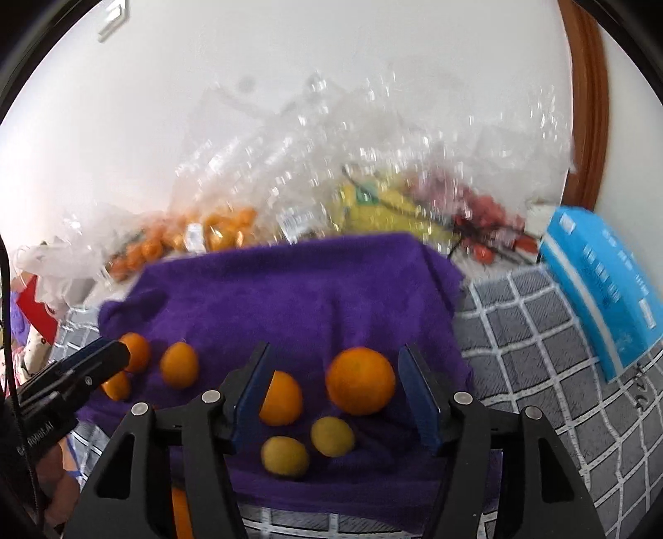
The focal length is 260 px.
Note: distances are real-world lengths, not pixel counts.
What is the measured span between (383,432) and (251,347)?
0.125 m

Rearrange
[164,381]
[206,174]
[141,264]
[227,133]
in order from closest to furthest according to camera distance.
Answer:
[164,381] → [227,133] → [206,174] → [141,264]

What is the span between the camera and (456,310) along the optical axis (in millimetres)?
194

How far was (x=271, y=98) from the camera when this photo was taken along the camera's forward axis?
274mm

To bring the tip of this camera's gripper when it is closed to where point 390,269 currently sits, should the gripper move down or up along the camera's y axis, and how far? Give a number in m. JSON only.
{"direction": "up", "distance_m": 0.048}

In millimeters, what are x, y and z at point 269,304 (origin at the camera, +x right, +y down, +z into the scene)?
(-62, 20, 232)

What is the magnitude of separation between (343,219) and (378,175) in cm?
6.0

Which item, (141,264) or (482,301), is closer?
(482,301)

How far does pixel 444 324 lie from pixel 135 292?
1.068 feet

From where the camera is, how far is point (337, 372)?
0.141m

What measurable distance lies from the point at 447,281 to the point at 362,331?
77mm

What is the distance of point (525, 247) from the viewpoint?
225 millimetres

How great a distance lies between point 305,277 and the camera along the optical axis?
246 mm

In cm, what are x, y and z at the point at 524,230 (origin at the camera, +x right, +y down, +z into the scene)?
(21.7, -5.9, 23.1)

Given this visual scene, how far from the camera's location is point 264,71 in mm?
248

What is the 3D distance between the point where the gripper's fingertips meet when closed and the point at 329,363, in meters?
0.051

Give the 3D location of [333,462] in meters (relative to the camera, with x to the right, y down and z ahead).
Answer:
(-0.001, 0.106, 0.124)

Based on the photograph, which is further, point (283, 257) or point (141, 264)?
point (141, 264)

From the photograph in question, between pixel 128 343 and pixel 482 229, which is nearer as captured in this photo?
pixel 128 343

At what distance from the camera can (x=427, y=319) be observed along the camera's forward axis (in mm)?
160

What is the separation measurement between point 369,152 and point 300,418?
24.7cm

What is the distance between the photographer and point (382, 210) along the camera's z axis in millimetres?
256

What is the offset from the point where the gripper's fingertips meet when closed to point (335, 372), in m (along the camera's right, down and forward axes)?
(-0.002, 0.016, 0.013)

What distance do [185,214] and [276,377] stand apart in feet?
1.032

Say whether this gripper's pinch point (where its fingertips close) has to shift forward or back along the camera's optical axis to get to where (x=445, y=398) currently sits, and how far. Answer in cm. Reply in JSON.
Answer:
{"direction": "back", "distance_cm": 5.7}

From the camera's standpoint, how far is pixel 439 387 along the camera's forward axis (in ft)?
0.256

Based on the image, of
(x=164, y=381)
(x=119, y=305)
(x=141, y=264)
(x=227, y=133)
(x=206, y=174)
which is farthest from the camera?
(x=141, y=264)
